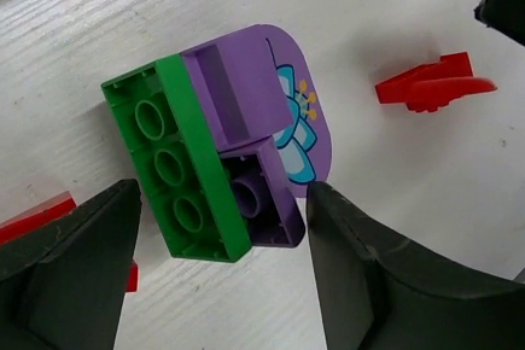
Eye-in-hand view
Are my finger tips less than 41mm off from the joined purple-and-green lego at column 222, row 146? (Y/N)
Y

